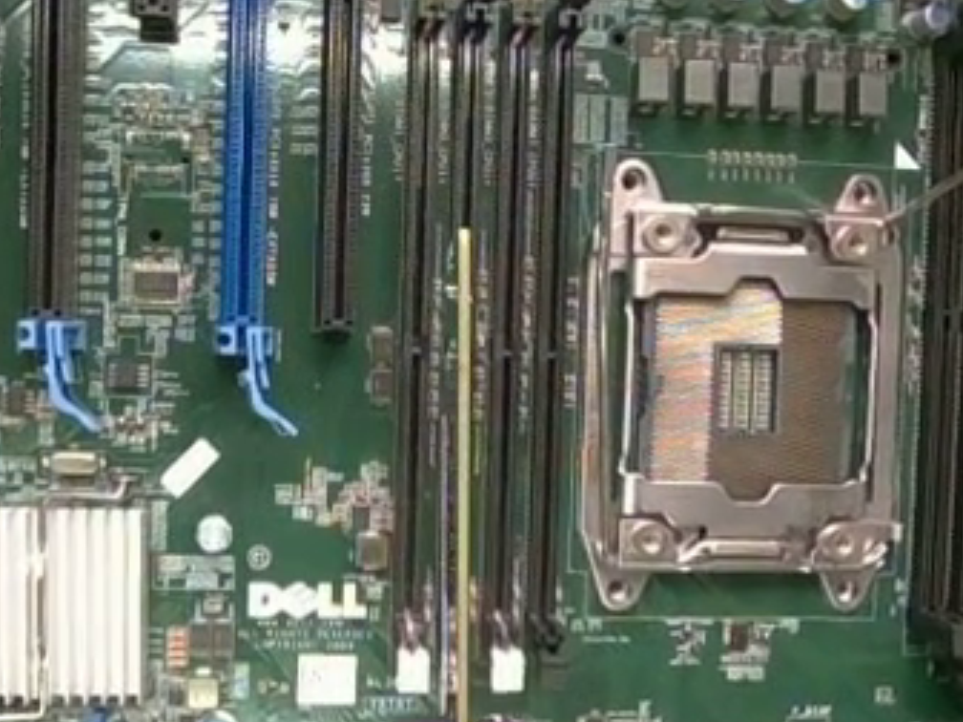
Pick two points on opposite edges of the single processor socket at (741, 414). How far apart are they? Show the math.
True size: about 8.4 cm
Opposite edges: (739, 570), (744, 206)
Size in the image = sqrt((744 - 739)^2 + (570 - 206)^2) = 364 px
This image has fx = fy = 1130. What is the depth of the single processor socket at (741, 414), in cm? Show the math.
Depth = focal length * true size / size in the image = 1130 * 8.4 / 364 = 26.1 cm
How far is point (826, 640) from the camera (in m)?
0.269
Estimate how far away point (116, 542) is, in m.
0.243
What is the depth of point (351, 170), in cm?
24.4
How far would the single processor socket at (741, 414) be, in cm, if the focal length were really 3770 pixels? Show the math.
Depth = focal length * true size / size in the image = 3770 * 8.4 / 364 = 87.0 cm
